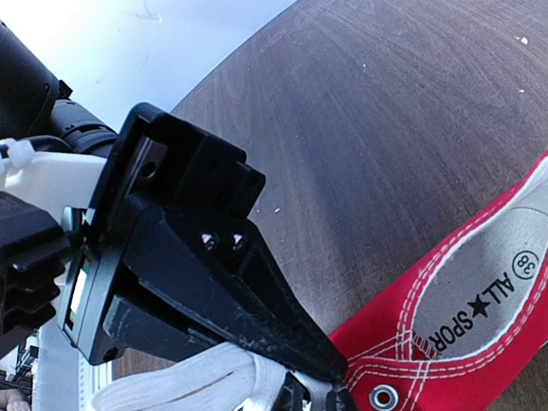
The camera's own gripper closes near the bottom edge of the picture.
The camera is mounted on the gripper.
Left or right of the gripper: the shoe at [435, 347]? Use a full sentence.
For alignment with the shoe at [435, 347], the direction of travel is right.
Tell me the distance between the camera and the shoe at [435, 347]. (Unit: mm) Use a full sentence.
The shoe at [435, 347] has a depth from the camera of 130 mm.
At what distance from the camera does the insole appear? (Unit: mm) Use a full sentence.
Seen from the camera, the insole lies at a depth of 128 mm.
how much sideways and how much vertical for the gripper to target the insole
(Unit: mm) Use a full sentence.
The horizontal and vertical correction to target the insole is 73 mm right and 6 mm up.
